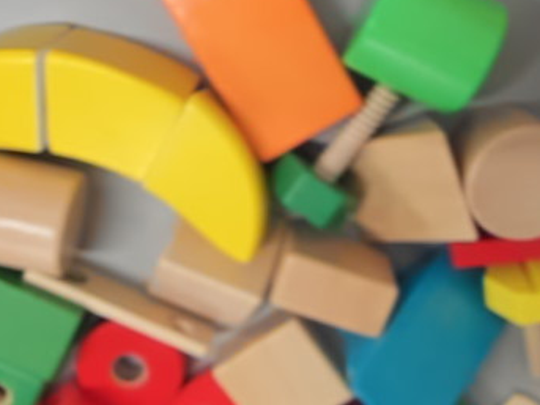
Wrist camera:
Query: Find the depth of the spot at pixel 110,111. Answer in inches. Digits only.
Result: 11.5
Query: What depth does the camera see the spot at pixel 142,219 at? Answer in inches. Digits only.
Result: 13.3
Query: From where this photo was taken, how far away is the spot at pixel 366,243? Answer in inches. Digits only.
Result: 13.2
Query: Quick one: the spot at pixel 523,363 or the spot at pixel 358,109, which is farther out from the camera?
Result: spot at pixel 523,363
Query: The spot at pixel 225,334 — depth? Answer in inches. Digits only.
Result: 14.0
Query: What distance is the spot at pixel 153,382 from the camera at? Answer in inches. Digits only.
Result: 13.5
Query: If you measured straight from the spot at pixel 110,111 to the spot at pixel 142,219 with a ruler, what would you get? Answer in inches. Digits only.
Result: 2.4
